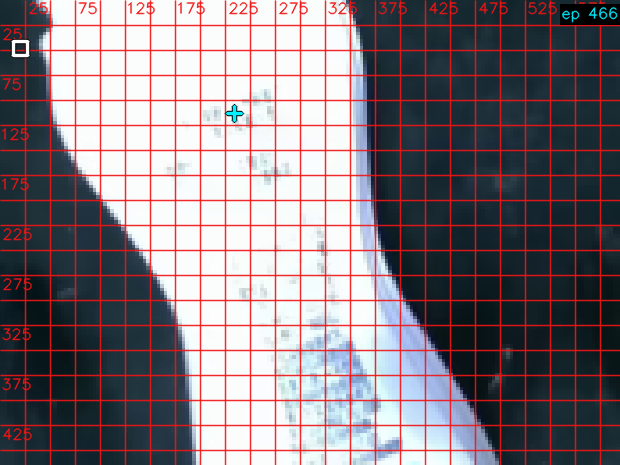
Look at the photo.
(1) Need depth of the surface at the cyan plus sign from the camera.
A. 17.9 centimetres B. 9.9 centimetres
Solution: B. 9.9 centimetres
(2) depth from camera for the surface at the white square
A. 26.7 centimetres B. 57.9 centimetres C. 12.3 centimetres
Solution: C. 12.3 centimetres
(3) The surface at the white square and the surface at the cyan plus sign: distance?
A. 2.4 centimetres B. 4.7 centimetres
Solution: B. 4.7 centimetres
